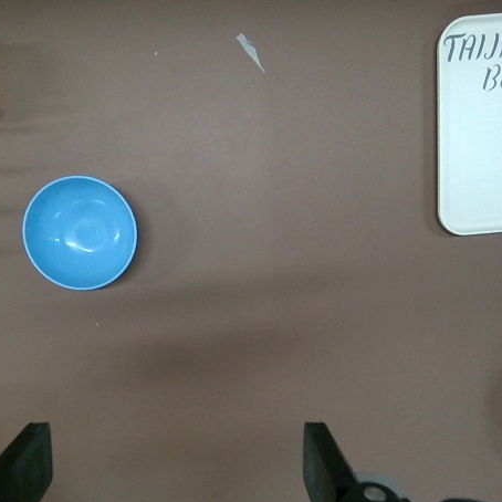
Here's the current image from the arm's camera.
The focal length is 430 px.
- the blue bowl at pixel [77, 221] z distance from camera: 54 cm.
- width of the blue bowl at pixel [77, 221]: 13 cm.
